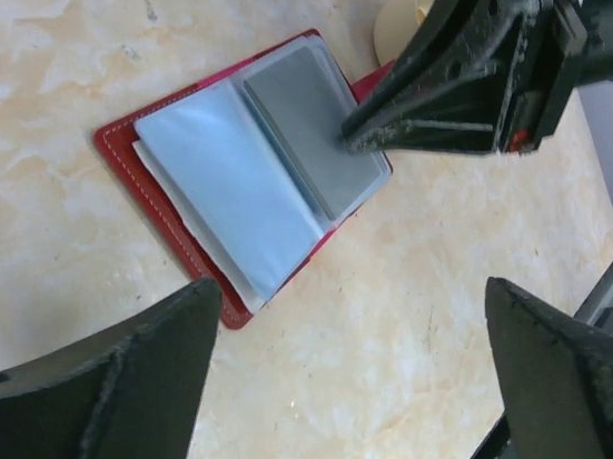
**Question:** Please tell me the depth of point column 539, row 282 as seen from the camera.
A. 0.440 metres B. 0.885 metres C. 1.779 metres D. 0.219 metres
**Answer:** A

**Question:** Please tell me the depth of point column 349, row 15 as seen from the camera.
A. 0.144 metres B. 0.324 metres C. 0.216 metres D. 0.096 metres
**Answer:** B

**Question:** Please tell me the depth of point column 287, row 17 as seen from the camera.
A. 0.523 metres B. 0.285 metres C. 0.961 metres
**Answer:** B

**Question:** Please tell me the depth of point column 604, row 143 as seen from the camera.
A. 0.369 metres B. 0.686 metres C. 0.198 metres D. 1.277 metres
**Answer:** B

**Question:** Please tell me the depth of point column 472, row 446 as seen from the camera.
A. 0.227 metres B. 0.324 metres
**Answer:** B

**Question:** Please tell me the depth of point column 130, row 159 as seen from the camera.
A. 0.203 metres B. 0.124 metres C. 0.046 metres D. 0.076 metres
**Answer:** A

